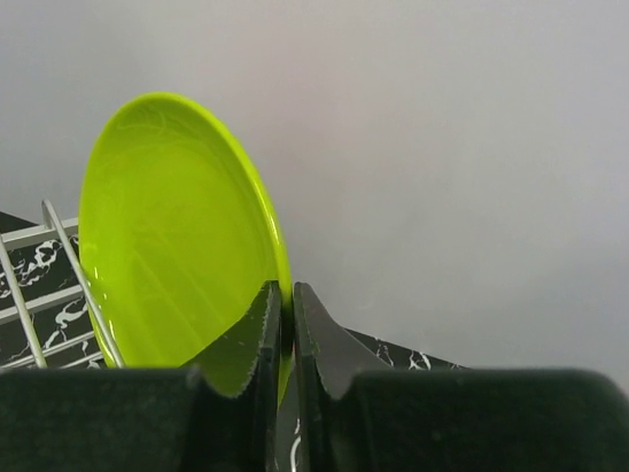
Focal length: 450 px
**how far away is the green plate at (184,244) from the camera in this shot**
20.1 cm.

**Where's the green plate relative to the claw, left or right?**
Left.

